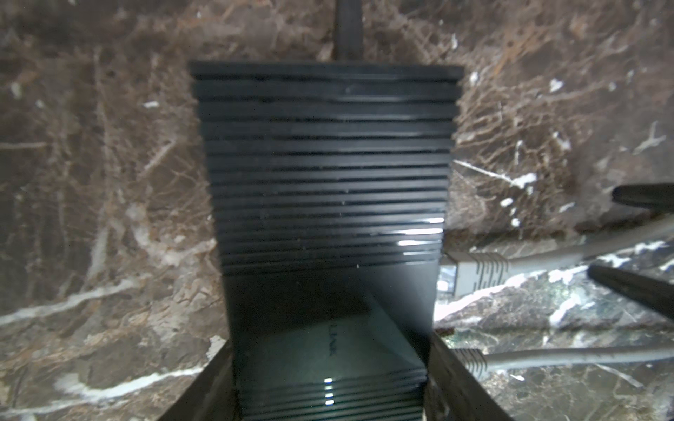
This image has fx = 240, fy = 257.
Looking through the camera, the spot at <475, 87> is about 8.6 cm away.
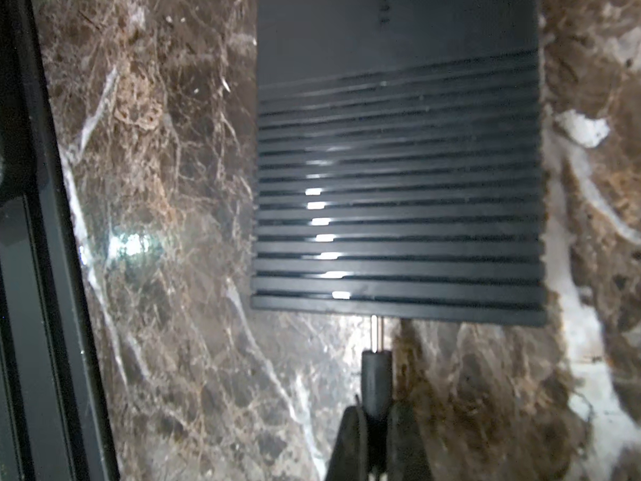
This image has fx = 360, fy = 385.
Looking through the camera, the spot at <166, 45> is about 13.9 cm away.
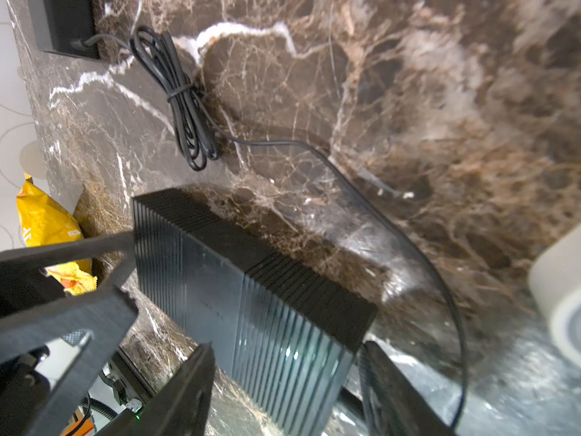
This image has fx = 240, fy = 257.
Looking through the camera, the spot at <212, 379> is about 9.7 cm away.
